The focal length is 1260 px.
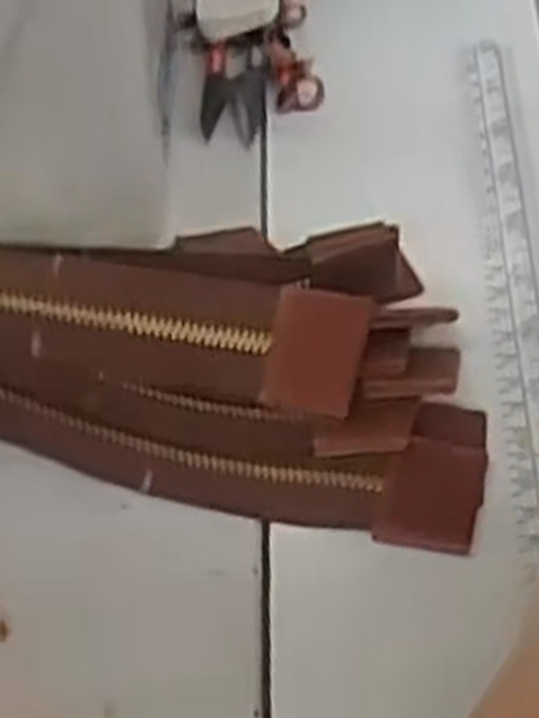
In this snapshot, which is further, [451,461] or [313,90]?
[313,90]

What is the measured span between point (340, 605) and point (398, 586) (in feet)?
0.053

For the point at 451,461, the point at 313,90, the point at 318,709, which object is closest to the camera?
the point at 318,709

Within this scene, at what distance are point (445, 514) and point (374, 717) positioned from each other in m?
0.062

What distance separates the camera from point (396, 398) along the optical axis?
1.164 feet

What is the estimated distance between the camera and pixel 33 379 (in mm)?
362

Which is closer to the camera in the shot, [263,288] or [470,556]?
[470,556]

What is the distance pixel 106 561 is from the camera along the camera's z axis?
335 millimetres

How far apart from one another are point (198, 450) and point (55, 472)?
3.9cm

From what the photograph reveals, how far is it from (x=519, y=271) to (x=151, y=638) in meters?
0.178

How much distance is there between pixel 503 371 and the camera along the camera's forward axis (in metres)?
0.384

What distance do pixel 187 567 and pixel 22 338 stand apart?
8.2 centimetres

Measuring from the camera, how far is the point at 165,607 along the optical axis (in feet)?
1.071

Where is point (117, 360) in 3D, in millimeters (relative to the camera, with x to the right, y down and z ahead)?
(-43, 1, 366)

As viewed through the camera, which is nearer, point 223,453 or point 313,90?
point 223,453

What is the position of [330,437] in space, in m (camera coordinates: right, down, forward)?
(0.017, 0.022, 0.349)

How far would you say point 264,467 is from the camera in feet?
1.159

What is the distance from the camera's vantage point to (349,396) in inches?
13.74

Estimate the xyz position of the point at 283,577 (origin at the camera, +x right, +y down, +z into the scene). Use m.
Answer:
(0.003, 0.057, 0.329)

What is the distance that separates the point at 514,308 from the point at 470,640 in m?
0.129

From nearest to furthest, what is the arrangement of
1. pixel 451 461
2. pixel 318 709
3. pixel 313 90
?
pixel 318 709 < pixel 451 461 < pixel 313 90

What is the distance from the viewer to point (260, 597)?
1.073 ft

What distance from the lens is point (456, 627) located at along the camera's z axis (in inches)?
12.48
